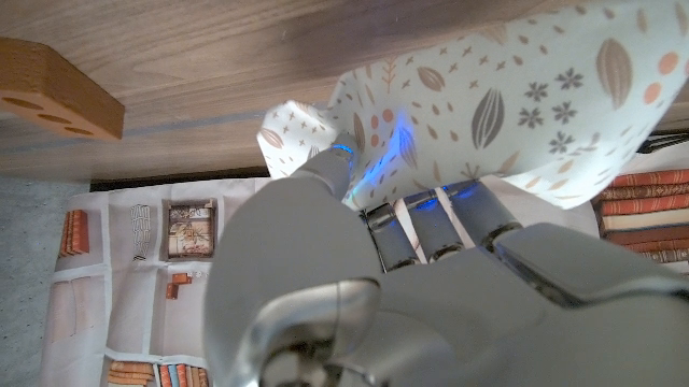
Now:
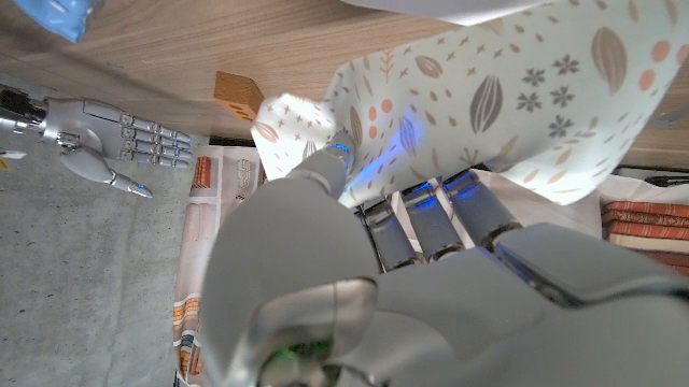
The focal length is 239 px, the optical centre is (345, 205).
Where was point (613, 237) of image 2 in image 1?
[605, 220]
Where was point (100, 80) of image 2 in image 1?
out of view
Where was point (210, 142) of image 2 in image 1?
[91, 189]
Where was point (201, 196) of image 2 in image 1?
[76, 267]
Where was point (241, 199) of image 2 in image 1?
[143, 260]
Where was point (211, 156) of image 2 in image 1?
[87, 208]
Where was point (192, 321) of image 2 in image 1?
out of view
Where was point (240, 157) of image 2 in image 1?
[133, 202]
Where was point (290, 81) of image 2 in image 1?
[125, 41]
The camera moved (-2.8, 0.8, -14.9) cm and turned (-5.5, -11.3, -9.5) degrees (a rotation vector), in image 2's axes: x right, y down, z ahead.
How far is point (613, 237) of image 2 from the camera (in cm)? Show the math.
In image 1: (605, 220)
Lens distortion: small
Without the rotation = (605, 220) rotated by (5.5, 11.3, 9.5) degrees = (727, 258)
Disparity in x = 727 - 613 = 114 px
Pixels from centre = 727 - 345 = 382 px
Depth = (focal length * move right - pixels from centre * move ahead) / disparity = (239 * (-2.8) - 382 * (-14.9)) / 114 = (-669.2 - (-5691.8)) / 114 = 5022.6 / 114 = 44.1 cm
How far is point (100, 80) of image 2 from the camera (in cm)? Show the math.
In image 1: out of view, so can't triangulate
Depth: about 50.5 cm
